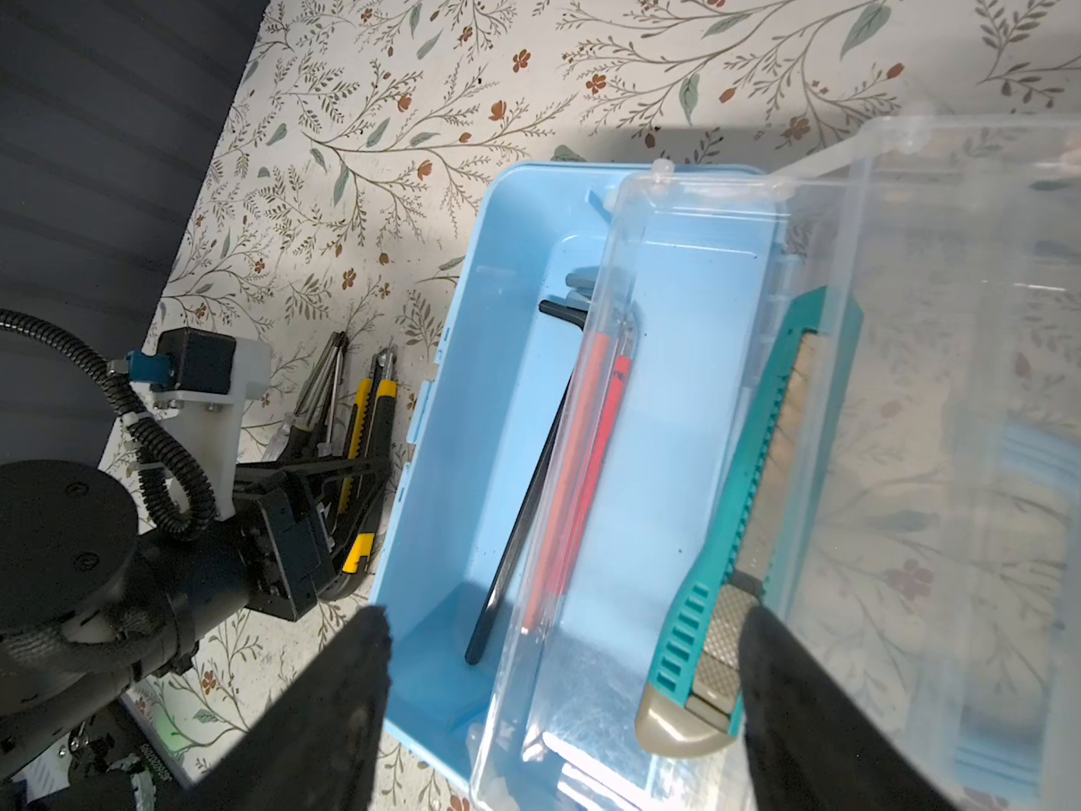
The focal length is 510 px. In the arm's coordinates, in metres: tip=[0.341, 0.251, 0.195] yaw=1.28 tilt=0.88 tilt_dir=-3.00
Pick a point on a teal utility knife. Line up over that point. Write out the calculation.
Teal utility knife: pixel (689, 721)
Spot straight below the gripper: (684, 580)
Offset right in the image ≈ -0.001 m
Offset up in the image ≈ -0.040 m
Image right, in the arm's axes = (cos(yaw), sin(yaw)) = (cos(1.28), sin(1.28)) = (0.287, 0.958)
Image up, in the arm's axes = (-sin(yaw), cos(yaw)) = (-0.958, 0.287)
Move = offset right × image right + offset up × image up = -0.001 × (0.287, 0.958) + (-0.040) × (-0.958, 0.287) = (0.038, -0.012) m
Goal = tip + move = (0.341, 0.251) + (0.038, -0.012) = (0.379, 0.239) m
Distance to move = √(0.038² + (-0.012)²) = 0.040 m
Lined up already (within 0.02 m)? 0.040 ≥ 0.02, so no
